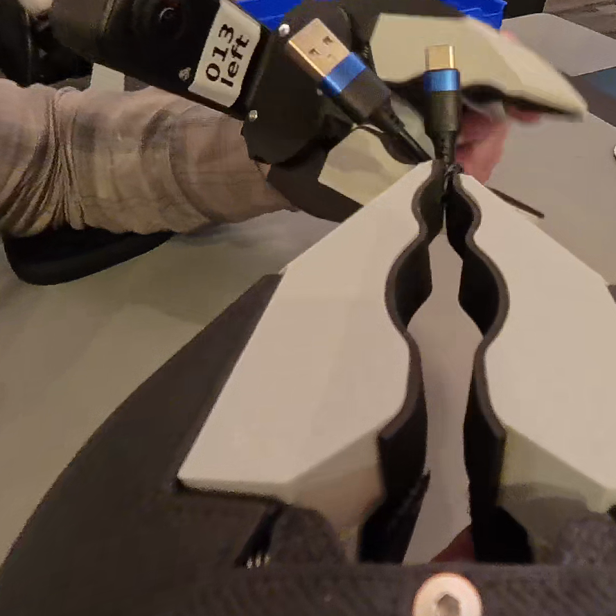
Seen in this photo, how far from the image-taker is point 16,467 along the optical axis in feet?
1.188

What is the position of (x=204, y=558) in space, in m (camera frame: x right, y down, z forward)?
(-0.009, 0.025, 0.065)

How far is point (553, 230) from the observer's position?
1.339 feet

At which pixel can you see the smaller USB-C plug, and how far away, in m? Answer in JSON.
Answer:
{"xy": [439, 60], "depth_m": 0.138}

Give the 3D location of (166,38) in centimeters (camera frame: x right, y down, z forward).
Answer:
(-4.8, -9.8, 20.6)

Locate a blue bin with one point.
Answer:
(484,6)

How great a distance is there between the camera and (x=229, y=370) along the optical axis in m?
0.085

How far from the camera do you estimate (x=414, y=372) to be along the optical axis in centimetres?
7.9

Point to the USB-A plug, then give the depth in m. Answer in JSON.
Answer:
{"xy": [316, 46], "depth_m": 0.158}

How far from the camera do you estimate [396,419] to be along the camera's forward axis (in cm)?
7.3

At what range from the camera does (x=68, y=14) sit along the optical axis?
0.621ft

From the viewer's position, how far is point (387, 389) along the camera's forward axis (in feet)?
0.254

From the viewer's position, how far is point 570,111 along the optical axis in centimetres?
15.7
